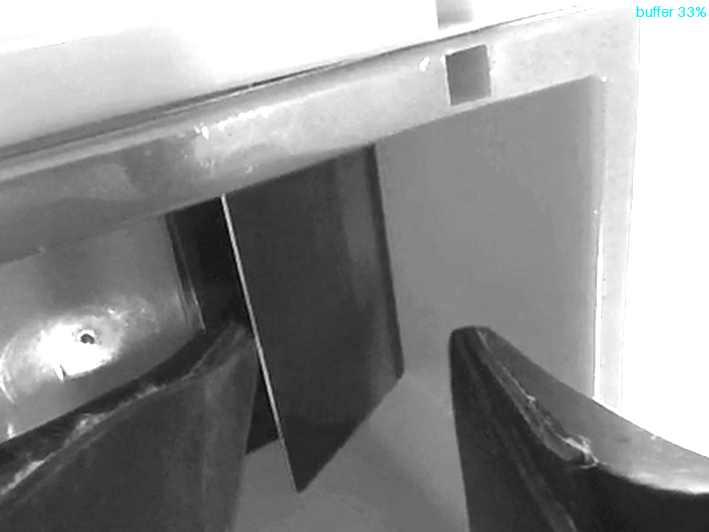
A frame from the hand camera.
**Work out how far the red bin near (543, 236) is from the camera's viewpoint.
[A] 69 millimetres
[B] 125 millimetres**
[B] 125 millimetres

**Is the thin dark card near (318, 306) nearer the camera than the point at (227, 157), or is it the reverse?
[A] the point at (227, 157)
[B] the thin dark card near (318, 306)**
[A] the point at (227, 157)

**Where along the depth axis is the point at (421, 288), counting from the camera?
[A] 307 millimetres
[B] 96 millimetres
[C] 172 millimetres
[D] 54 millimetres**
[C] 172 millimetres

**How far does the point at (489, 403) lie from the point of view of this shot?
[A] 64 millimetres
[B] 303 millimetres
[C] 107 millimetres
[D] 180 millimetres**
[C] 107 millimetres

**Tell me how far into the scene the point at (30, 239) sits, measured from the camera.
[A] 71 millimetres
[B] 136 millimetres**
[A] 71 millimetres

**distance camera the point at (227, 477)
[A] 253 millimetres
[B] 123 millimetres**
[B] 123 millimetres

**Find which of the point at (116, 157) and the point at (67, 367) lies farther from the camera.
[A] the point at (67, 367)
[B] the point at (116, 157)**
[A] the point at (67, 367)

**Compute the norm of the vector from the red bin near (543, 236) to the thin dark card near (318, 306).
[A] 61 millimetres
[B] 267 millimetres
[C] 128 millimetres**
[A] 61 millimetres

